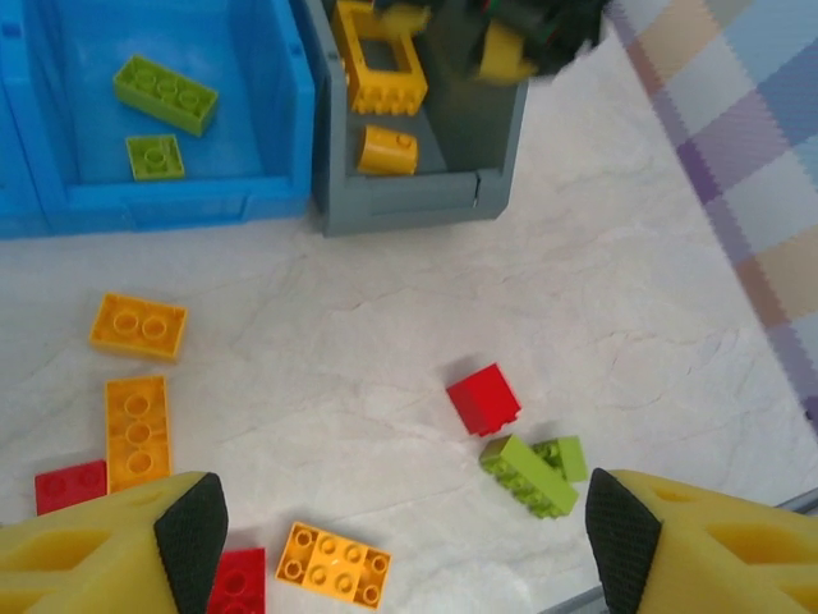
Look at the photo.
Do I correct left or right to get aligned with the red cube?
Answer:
right
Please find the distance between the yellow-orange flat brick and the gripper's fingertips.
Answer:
228 millimeters
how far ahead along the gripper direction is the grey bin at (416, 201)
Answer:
297 millimeters
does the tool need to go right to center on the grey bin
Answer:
yes
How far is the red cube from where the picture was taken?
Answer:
350 millimeters
